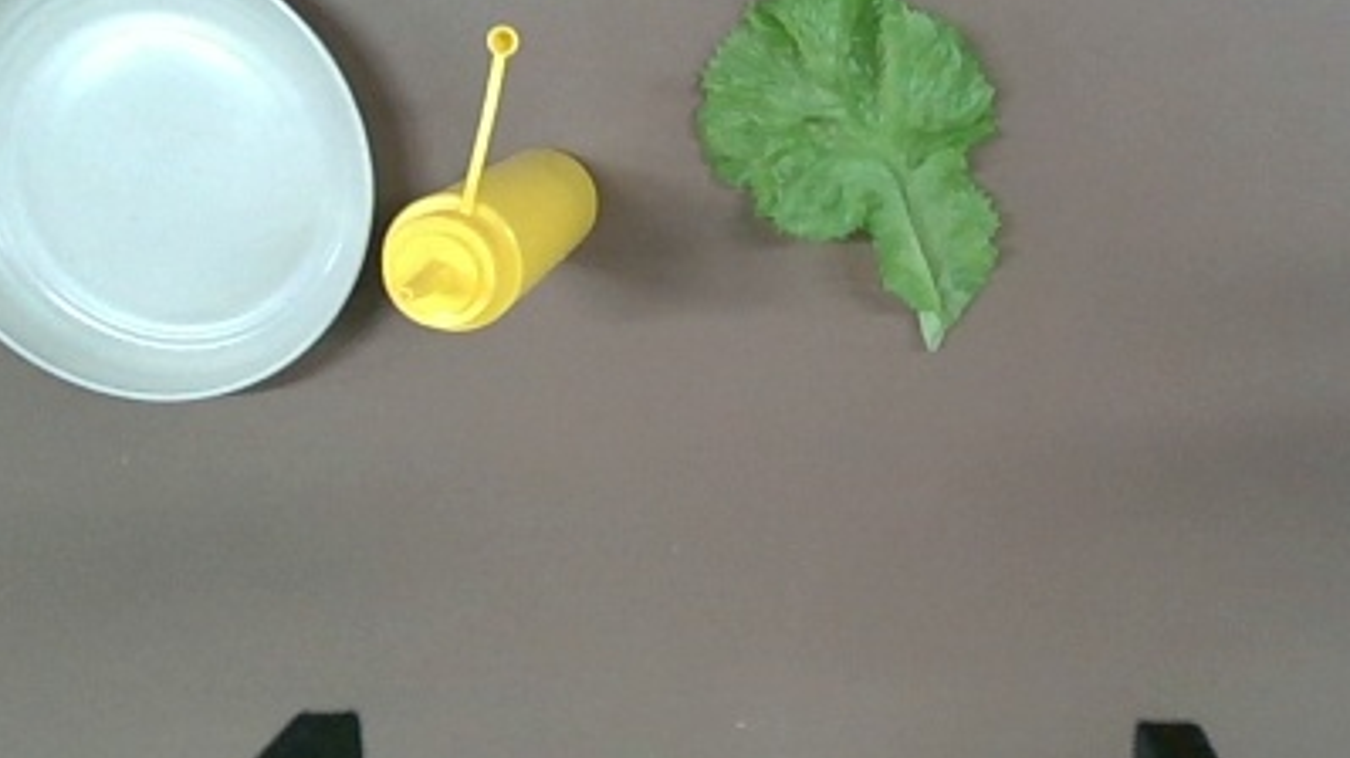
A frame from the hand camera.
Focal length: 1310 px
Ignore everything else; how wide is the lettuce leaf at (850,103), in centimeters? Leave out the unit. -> 14.1
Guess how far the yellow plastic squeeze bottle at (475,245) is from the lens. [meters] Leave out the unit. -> 0.429
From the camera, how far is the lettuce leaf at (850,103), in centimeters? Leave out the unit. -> 55.7
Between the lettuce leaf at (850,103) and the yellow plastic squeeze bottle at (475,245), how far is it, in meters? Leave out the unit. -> 0.188
